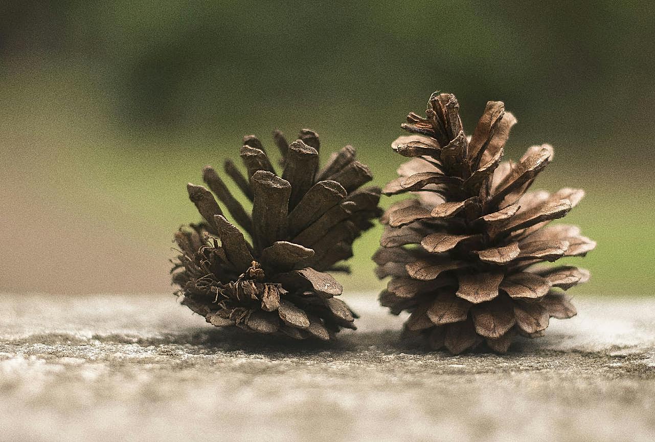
Is the separation between the pine cone at column 474, row 234 and the camera under 10 centimeters? Reply YES or NO.
NO
Length of the straight line joining the pine cone at column 474, row 234 and the spot at pixel column 431, row 343? I need it in centimetres.
2.7 centimeters
Estimate how far the spot at pixel column 198, row 291 lies from the spot at pixel column 462, row 224 in the physical scene. I need it in centimetres.
6.2 centimeters
How far into the scene is the spot at pixel column 431, row 343, counting from the camera? I need it in centimetres.
23.1 centimeters
Tell me the distance between the camera and the spot at pixel column 462, row 224. I need it in centimetres.
23.0 centimeters
Estimate the distance from the camera to the spot at pixel column 490, row 345. I need it in centimetres.
22.6 centimeters
